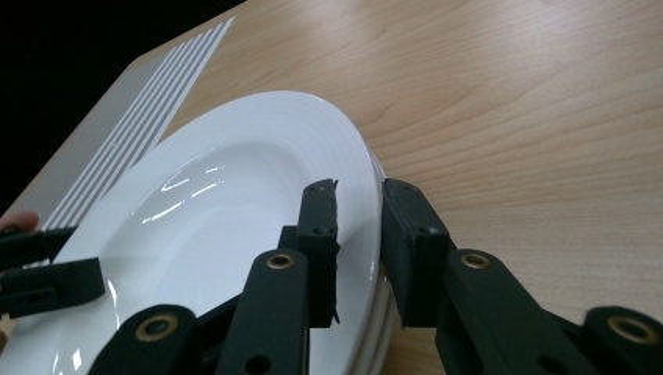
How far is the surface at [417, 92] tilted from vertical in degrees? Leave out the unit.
90
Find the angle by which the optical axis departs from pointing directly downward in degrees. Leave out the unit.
46
